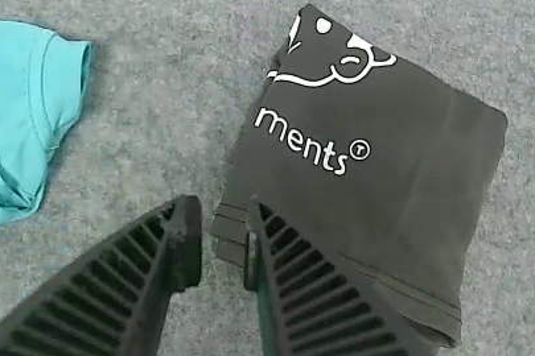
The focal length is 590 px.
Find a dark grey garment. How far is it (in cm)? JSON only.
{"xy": [370, 153], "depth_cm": 36.1}
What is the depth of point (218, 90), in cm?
36.9
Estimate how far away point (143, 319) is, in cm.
9.9
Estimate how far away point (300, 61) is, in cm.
36.7
